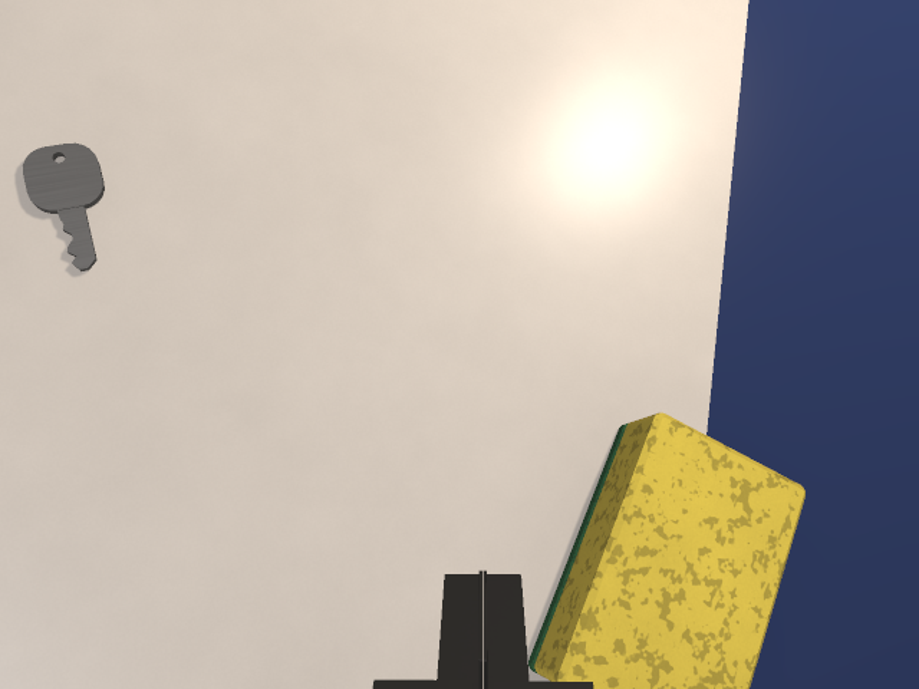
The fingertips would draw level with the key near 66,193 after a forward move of 4.4 inches.
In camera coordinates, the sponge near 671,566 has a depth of 9.6 inches.
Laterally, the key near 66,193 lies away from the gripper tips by 5.7 inches to the left.
